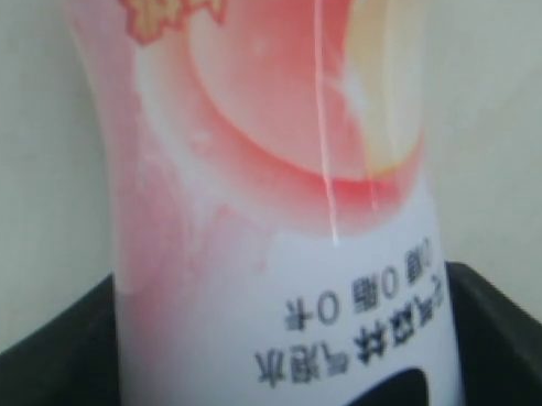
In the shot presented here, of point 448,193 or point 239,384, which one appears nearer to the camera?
point 239,384

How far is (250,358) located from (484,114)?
8.4cm

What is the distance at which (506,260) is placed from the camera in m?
0.137

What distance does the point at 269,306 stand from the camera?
67 mm

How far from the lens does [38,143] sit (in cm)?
13.6

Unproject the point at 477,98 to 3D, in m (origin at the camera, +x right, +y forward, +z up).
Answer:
(0.047, 0.121, 0.024)

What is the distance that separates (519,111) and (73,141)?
0.348 ft

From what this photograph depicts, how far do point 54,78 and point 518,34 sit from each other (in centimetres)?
10.6

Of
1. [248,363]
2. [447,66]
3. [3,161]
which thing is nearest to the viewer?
[248,363]

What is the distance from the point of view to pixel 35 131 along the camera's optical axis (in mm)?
135

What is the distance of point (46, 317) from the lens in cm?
15.8

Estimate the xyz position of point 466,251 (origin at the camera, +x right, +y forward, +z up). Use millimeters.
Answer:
(50, 137, -12)

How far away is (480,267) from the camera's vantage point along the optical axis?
13.9 cm

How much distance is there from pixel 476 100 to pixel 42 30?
0.100 meters

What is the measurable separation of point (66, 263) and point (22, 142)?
0.113ft

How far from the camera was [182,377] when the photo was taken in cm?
7.1

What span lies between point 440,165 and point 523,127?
0.021m

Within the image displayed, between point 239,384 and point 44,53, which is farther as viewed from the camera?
point 44,53

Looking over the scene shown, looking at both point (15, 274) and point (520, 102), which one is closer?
point (520, 102)

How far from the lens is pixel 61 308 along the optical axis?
15.7cm

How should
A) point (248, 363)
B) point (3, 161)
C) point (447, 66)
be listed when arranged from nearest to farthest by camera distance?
point (248, 363) → point (447, 66) → point (3, 161)

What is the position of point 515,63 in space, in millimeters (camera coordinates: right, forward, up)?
(54, 116, 31)

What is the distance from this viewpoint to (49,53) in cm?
12.6
